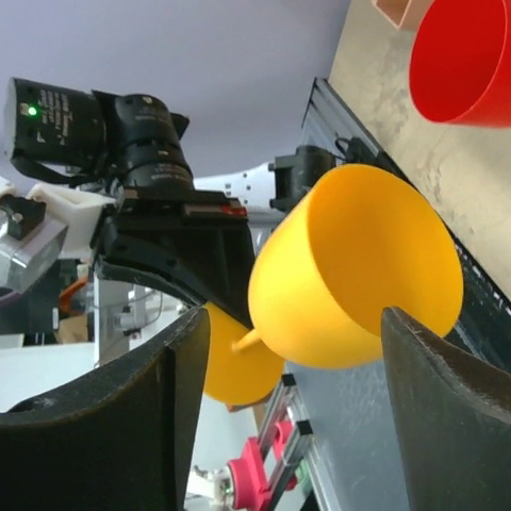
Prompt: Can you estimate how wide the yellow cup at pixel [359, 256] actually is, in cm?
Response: Just about 9.0 centimeters.

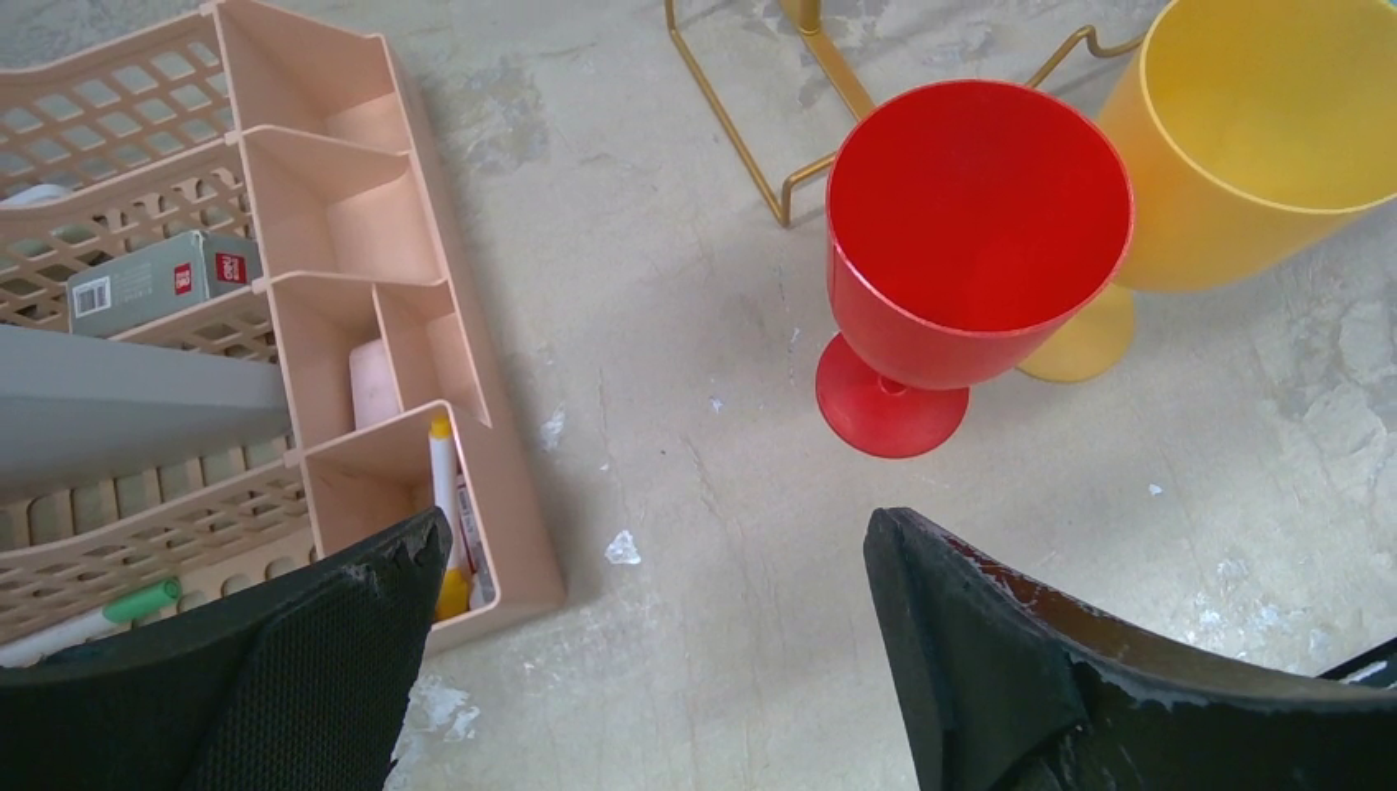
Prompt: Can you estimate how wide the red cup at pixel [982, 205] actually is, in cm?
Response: Just about 7.9 centimeters.

